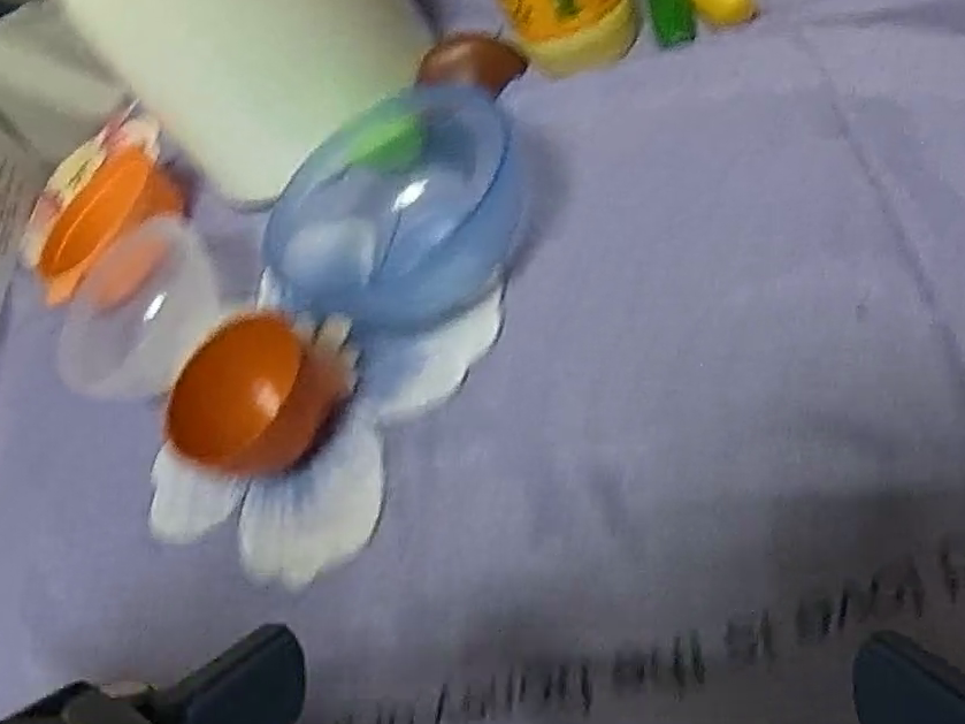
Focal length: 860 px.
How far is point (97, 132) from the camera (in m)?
0.538
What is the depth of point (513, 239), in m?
0.301
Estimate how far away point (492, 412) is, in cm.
28.4
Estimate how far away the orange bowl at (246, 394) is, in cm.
31.0
